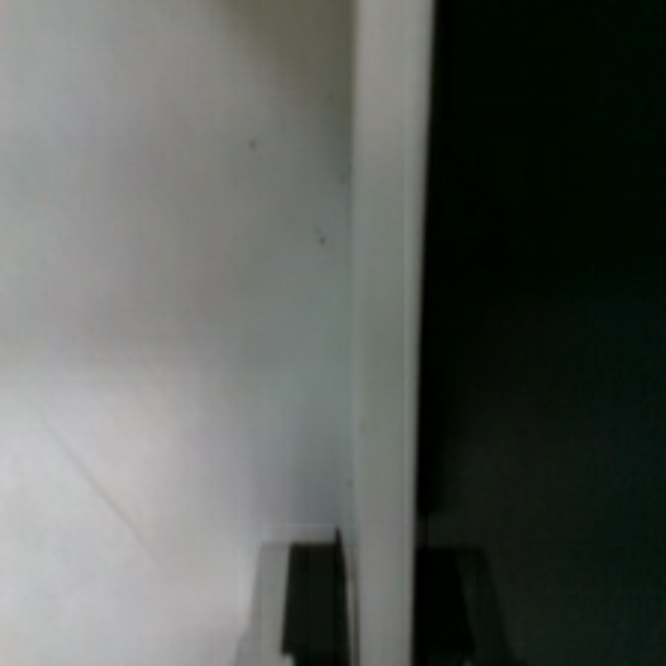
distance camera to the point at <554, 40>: 11.3 centimetres.
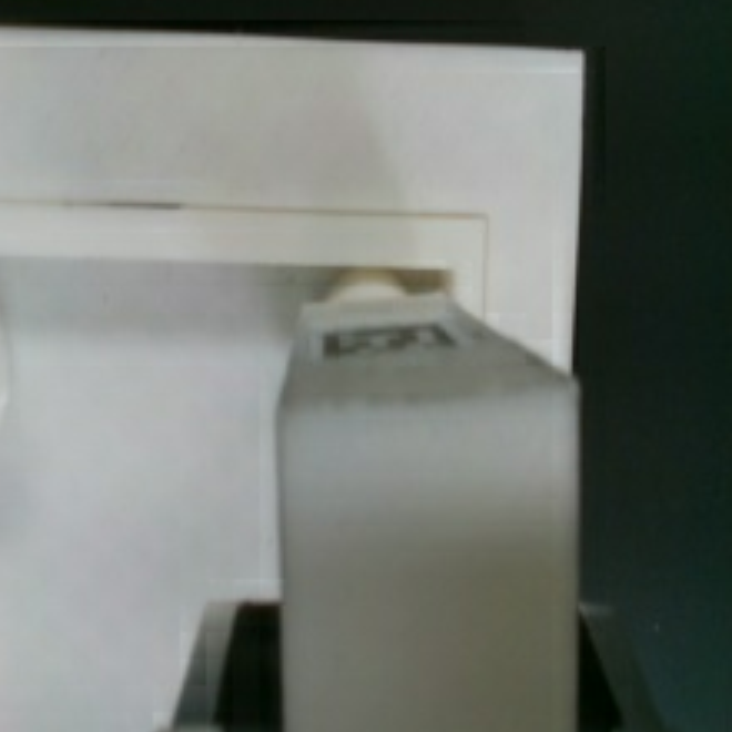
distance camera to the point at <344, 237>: 12.0 centimetres.
